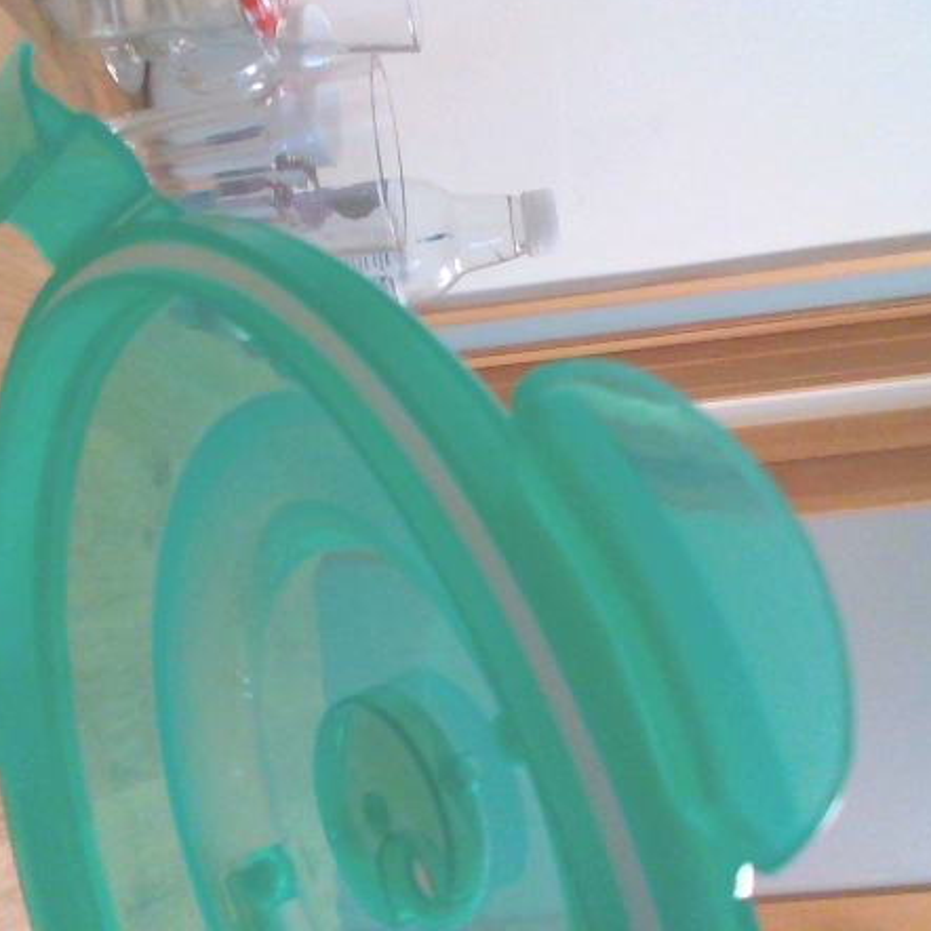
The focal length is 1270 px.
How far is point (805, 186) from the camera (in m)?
1.01
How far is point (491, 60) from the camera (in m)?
0.89
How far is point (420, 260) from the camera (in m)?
0.67
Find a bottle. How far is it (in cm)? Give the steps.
Pixel: (458, 234)
Edge pixels: (430, 184), (464, 272)
Apparent span = √((464 - 430)² + (272 - 184)²) = 94 px
Physical span ≈ 5.0 cm
Distance from the camera = focal length · physical span / apparent span = 1270 · 5.0 / 94 = 67.6 cm
